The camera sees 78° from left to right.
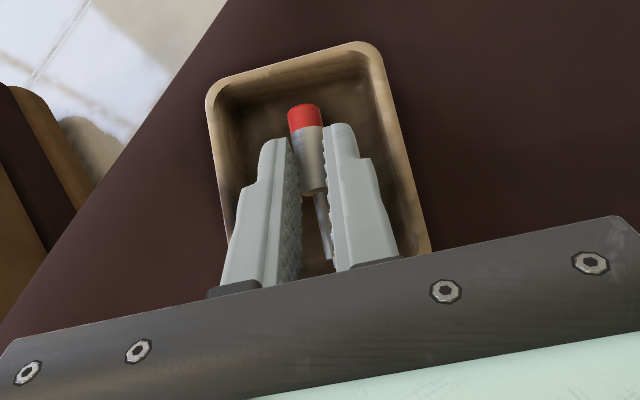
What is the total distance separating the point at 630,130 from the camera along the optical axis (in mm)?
152

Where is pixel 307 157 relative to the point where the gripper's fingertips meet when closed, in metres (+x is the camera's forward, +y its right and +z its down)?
(-0.005, -0.001, 0.002)

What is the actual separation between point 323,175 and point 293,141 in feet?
0.062

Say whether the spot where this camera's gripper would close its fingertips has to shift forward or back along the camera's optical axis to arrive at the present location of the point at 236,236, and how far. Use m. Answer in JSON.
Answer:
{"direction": "back", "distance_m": 0.048}

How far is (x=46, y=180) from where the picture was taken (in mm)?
765

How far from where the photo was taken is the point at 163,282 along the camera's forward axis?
171 mm

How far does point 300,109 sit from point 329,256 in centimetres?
5.7

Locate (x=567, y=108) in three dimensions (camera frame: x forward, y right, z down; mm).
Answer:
(157, 99, -37)

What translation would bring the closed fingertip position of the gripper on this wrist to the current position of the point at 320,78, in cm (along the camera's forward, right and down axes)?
(0.8, 0.4, -3.2)

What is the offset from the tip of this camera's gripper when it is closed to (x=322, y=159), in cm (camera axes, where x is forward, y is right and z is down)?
(-0.5, 0.4, 0.3)

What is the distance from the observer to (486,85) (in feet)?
0.537

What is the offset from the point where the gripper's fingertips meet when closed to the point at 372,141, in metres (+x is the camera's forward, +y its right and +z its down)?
(0.010, 0.025, -0.006)

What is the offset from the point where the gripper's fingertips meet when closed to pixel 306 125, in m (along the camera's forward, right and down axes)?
(-0.003, -0.002, -0.010)

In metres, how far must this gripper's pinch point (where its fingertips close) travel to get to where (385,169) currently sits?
0.031

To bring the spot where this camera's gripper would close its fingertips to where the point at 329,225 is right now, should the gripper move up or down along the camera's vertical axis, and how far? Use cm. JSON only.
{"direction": "down", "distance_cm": 2.7}

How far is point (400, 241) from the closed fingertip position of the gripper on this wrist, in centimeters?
4.9

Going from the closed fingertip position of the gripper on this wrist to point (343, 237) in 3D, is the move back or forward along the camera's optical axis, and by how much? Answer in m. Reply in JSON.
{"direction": "back", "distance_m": 0.058}

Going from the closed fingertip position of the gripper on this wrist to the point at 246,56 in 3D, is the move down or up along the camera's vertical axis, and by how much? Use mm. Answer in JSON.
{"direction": "up", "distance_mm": 46}

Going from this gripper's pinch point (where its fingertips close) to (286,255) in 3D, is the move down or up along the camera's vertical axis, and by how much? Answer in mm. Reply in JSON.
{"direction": "down", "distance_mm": 32}
